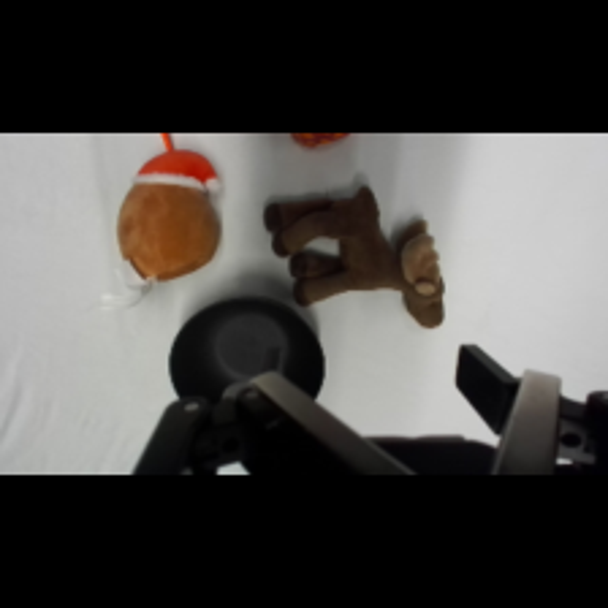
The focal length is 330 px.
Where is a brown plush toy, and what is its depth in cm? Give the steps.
Location: (359, 259)
Edge pixels: (271, 234), (437, 264)
Size in pixels = sqrt((437 - 271)^2 + (264 - 234)^2) = 169 px
Real size: about 18.4 cm
Depth = focal length * real size / size in pixels = 330 * 18.4 / 169 = 35.9 cm
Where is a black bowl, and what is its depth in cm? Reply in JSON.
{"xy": [248, 346], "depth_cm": 42.5}
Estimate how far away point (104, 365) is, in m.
0.421
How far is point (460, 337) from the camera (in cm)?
45.3
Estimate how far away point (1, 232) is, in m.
0.361
